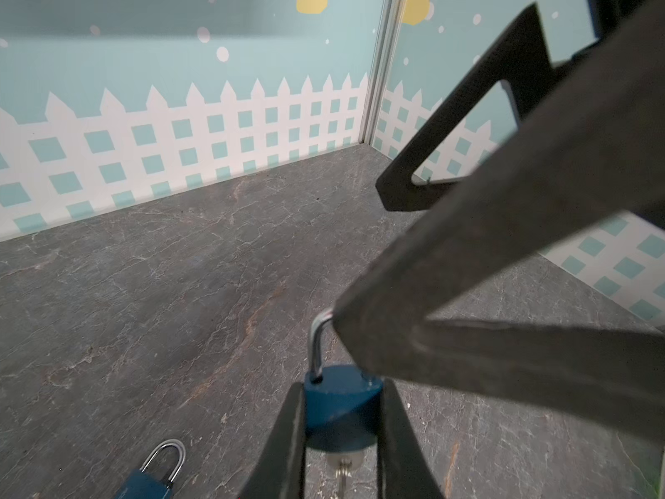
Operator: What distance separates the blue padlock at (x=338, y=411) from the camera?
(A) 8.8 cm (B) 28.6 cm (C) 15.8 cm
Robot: A
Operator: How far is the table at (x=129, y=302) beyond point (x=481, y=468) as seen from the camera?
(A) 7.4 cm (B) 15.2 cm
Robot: A
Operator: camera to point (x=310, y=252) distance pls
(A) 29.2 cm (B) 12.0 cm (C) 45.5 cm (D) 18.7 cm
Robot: C
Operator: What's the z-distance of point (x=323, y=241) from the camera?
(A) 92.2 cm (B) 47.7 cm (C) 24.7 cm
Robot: B
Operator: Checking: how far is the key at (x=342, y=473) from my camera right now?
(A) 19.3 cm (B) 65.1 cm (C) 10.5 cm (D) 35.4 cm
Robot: C
